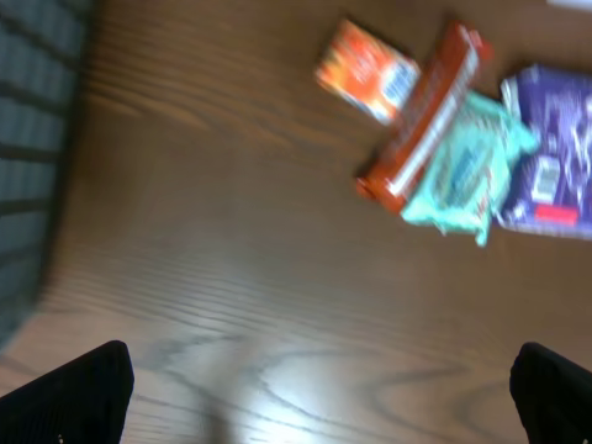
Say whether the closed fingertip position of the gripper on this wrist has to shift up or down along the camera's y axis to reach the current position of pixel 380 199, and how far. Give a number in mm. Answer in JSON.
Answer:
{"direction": "up", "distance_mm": 54}

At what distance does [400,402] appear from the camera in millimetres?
390

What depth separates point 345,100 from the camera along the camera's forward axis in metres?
0.367

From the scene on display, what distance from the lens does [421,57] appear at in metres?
0.366

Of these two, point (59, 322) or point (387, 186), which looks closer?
point (387, 186)

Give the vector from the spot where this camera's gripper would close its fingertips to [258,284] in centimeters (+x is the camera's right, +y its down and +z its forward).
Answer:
(-3.9, 2.4, 28.3)

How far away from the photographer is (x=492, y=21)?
0.365 meters

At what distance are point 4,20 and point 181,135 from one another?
15.2 cm

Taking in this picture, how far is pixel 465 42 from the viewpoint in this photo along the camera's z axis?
346 mm

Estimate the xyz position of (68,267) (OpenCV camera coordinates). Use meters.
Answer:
(-0.205, 0.041, 0.373)

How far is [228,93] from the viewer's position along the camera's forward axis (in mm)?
364

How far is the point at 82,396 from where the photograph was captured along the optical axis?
0.081m

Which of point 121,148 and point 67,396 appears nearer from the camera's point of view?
point 67,396

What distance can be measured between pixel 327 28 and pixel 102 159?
23.3 cm

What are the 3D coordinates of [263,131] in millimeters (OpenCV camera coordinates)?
(-29, -83, 367)

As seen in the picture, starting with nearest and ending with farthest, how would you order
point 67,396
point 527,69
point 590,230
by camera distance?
point 67,396 < point 590,230 < point 527,69

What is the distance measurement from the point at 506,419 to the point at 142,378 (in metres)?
0.363

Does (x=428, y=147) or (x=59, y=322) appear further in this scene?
(x=59, y=322)

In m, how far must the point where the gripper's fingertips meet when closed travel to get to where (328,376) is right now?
0.315

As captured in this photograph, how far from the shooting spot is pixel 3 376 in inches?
14.96

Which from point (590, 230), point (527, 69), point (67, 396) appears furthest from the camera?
point (527, 69)

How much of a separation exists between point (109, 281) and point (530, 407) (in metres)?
0.365

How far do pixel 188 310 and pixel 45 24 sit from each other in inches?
9.70

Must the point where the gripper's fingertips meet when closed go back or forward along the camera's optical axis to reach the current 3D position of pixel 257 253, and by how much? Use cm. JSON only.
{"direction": "forward", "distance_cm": 28.1}

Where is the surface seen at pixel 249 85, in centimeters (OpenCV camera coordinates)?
(-4.1, -12.3, 36.4)

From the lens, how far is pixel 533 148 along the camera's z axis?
1.051 feet

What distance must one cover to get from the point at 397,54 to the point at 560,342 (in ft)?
1.070
